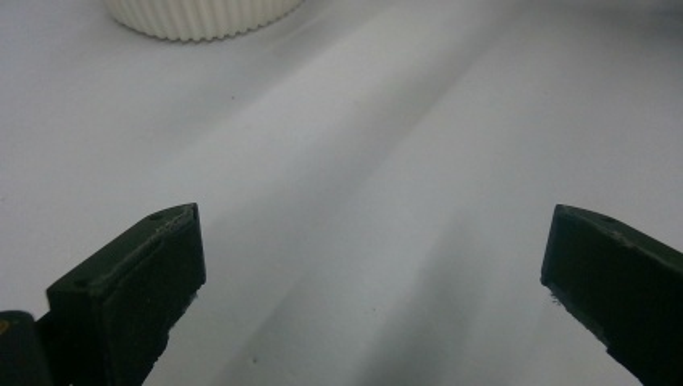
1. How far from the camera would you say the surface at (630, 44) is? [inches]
The depth is 9.8 in.
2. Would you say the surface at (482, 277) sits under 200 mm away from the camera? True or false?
true
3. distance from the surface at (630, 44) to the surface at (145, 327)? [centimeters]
I get 33.2 cm.
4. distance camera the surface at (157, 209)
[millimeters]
Maybe 148 mm.
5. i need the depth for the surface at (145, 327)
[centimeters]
It's about 6.5 cm away.
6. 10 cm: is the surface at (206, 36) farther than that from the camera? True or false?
true
